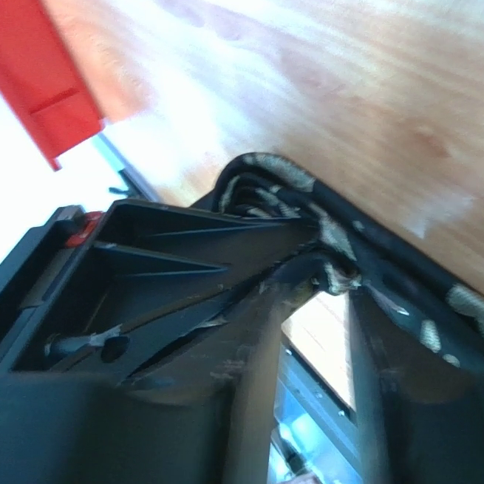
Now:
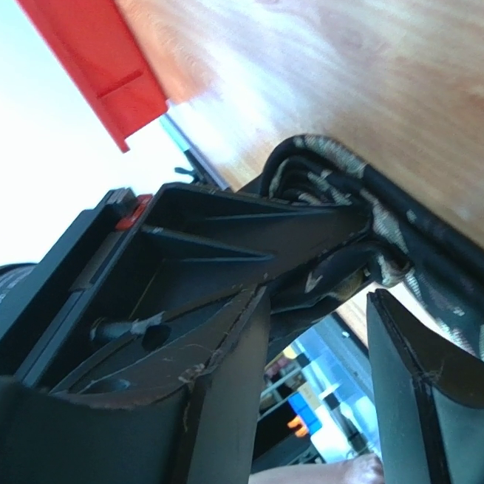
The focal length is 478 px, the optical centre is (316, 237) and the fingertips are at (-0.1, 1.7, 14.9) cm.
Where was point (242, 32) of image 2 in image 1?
[197, 62]
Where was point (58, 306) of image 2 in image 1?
[9, 324]
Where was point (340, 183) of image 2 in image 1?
[289, 197]
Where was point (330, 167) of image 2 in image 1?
[280, 182]
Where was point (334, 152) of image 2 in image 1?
[284, 168]
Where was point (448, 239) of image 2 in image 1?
[393, 245]
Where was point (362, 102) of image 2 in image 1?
[317, 133]
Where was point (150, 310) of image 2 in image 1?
[104, 324]
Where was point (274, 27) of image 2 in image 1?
[232, 61]
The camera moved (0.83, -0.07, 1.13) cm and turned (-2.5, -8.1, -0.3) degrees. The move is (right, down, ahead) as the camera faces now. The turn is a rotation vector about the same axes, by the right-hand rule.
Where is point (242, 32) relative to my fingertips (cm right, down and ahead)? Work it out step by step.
Match in image 1: (197, 62)
Lens distortion: small
Corrected for the turn = (197, 62) rotated by (2.5, 8.1, 0.3) degrees = (266, 42)
Disparity in x = 266 − 242 = 24 px
Pixels from centre = 266 − 316 = -50 px
Depth = (focal length × move right − pixels from centre × move ahead) / disparity = (478 × 0.83 − (-50) × 1.13) / 24 = (396.74 − (-56.5)) / 24 = 453.24 / 24 = 18.9 cm
Right of the camera = (x − centre x) × depth / focal length = (242 − 316) × 18.9 / 478 = -2.9 cm
Down from the camera = (y − centre y) × depth / focal length = (32 − 237) × 18.9 / 478 = -8.1 cm
From the fingertips = (right, down, depth) − fingertips = (-2.9, -8.1, 18.9) − (-0.1, 1.7, 14.9) = (-2.8, -9.8, 4.0) cm
Is that point where the fingertips would close? no
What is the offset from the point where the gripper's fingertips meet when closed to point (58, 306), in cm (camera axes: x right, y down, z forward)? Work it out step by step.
Match in image 1: (9, 324)
Lens distortion: small
Corrected for the turn = (9, 324) rotated by (2.5, 8.1, 0.3) degrees = (98, 296)
Disparity in x = 98 − 58 = 40 px
Pixels from centre = 98 − 316 = -218 px
Depth = (focal length × move right − pixels from centre × move ahead) / disparity = (478 × 0.83 − (-218) × 1.13) / 40 = (396.74 − (-246.34)) / 40 = 643.08 / 40 = 16.1 cm
Right of the camera = (x − centre x) × depth / focal length = (58 − 316) × 16.1 / 478 = -8.7 cm
Down from the camera = (y − centre y) × depth / focal length = (306 − 237) × 16.1 / 478 = 2.3 cm
From the fingertips = (right, down, depth) − fingertips = (-8.7, 2.3, 16.1) − (-0.1, 1.7, 14.9) = (-8.6, 0.6, 1.2) cm
Is that point where the fingertips would close? no
